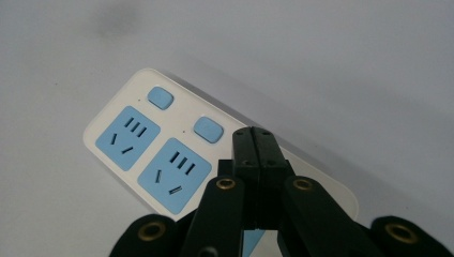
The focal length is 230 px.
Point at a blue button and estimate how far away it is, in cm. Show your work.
Position in the image: (208, 129)
Edge pixels: (196, 121), (220, 137)
Size in pixels = √((220 - 196)² + (137 - 121)²) = 29 px
Actual size ≈ 1.8 cm
Distance from the camera = focal length · actual size / size in pixels = 230 · 1.8 / 29 = 14.3 cm
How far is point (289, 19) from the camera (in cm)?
19.7
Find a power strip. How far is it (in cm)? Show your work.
Position in the image: (129, 155)
Edge pixels: (129, 186), (193, 92)
Size in pixels = √((193 - 129)² + (186 - 92)²) = 114 px
Actual size ≈ 7.0 cm
Distance from the camera = focal length · actual size / size in pixels = 230 · 7.0 / 114 = 14.1 cm
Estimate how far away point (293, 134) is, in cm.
16.2
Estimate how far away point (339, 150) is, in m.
0.153
